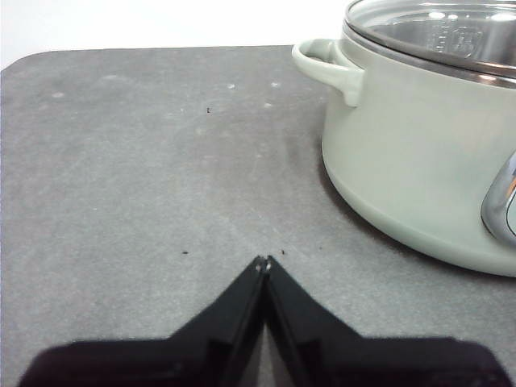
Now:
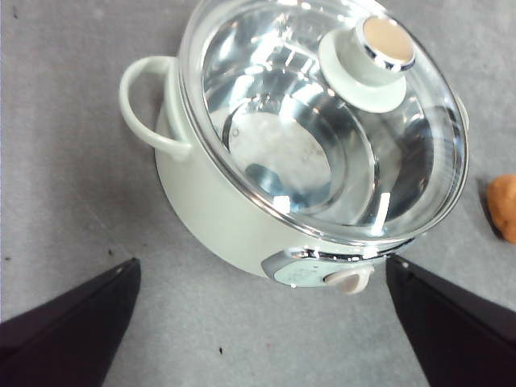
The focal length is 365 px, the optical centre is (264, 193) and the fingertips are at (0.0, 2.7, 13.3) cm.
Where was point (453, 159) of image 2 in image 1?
out of view
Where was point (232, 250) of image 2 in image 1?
[428, 208]
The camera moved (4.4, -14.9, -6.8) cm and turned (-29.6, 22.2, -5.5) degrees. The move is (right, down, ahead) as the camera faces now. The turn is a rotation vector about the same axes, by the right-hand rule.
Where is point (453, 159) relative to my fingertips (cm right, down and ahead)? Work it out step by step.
Match in image 1: out of view, so can't triangulate
Depth by eye: about 29.9 cm
Right of the camera = (x - centre x) * depth / focal length = (453 - 264) * 29.9 / 365 = 15.5 cm
Down from the camera = (y - centre y) * depth / focal length = (159 - 193) * 29.9 / 365 = -2.8 cm
Offset = (right, down, depth) - fingertips = (15.5, -2.8, 29.9) - (0.0, 2.7, 13.3) = (15.5, -5.5, 16.6) cm
Between the fingers? no
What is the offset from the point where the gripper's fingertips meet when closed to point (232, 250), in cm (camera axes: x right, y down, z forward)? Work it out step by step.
Match in image 1: (428, 208)
Lens distortion: small
Corrected for the turn = (428, 208) rotated by (29.6, -22.2, 5.5) degrees = (290, 21)
Shift in y = 21 - 250 = -229 px
Pixels from centre = 21 - 193 = -172 px
Depth = (focal length * move down - pixels from centre * move ahead) / shift = (365 * (-14.9) - (-172) * (-6.8)) / (-229) = (-5438.5 - 1169.6) / (-229) = -6608.1 / (-229) = 28.9 cm
Right of the camera = (x - centre x) * depth / focal length = (232 - 264) * 28.9 / 365 = -2.5 cm
Down from the camera = (y - centre y) * depth / focal length = (250 - 193) * 28.9 / 365 = 4.5 cm
Offset = (right, down, depth) - fingertips = (-2.5, 4.5, 28.9) - (0.0, 2.7, 13.3) = (-2.5, 1.8, 15.6) cm
Between the fingers? no
